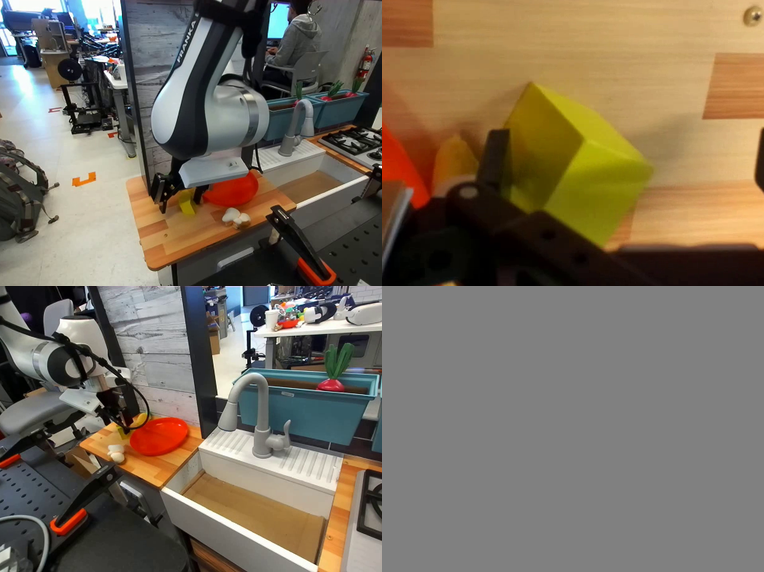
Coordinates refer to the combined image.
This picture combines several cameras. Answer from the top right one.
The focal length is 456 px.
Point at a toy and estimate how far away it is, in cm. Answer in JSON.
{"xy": [590, 168], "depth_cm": 13.9}
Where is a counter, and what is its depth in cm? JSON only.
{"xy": [571, 7], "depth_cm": 16.7}
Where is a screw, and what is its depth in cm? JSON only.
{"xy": [751, 16], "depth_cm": 18.2}
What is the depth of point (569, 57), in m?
0.174
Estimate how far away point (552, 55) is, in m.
0.173
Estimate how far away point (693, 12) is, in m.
0.177
